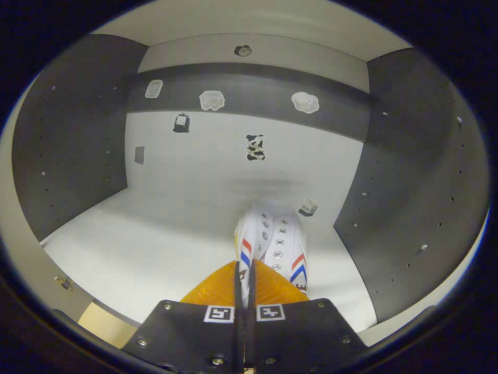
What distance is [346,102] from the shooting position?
0.23 meters

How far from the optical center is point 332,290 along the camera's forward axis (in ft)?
0.49

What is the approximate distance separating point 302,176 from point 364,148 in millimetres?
137

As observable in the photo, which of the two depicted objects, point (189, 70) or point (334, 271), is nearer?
point (334, 271)

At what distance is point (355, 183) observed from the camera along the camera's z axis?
26.7cm

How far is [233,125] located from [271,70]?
138 millimetres

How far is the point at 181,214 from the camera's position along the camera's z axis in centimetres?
28.1

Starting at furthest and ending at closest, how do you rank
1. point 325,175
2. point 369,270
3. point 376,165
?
point 325,175 → point 376,165 → point 369,270

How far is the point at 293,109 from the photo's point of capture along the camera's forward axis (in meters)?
0.25

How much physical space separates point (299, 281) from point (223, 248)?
0.12m

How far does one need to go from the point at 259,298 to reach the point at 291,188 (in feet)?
0.81

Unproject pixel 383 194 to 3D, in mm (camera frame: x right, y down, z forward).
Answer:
(194, 11, 180)

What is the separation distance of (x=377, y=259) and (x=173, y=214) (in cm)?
33.7

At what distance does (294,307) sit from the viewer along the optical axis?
2.39 inches

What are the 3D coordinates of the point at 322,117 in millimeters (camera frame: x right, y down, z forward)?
(130, -139, 247)

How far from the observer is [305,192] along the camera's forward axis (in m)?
0.30

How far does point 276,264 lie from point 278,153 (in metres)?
0.20

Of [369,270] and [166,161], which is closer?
[369,270]

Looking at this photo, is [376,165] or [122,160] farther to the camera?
[122,160]

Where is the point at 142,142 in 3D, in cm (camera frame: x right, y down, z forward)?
(-22.7, -11.1, 29.0)

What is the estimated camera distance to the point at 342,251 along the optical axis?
232mm

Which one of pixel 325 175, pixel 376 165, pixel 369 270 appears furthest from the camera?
pixel 325 175

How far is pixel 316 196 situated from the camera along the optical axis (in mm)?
301
